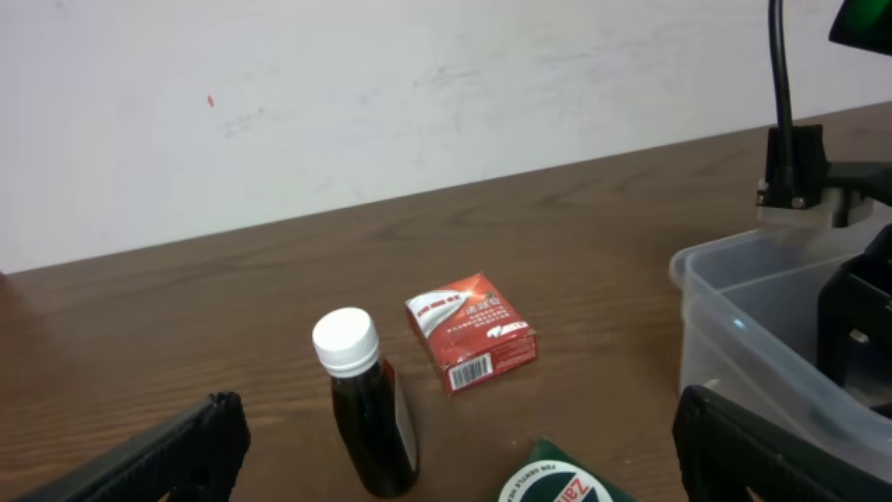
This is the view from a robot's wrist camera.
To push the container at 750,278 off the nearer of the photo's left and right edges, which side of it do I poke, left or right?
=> Left
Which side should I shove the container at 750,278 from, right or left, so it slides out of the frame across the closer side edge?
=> Left
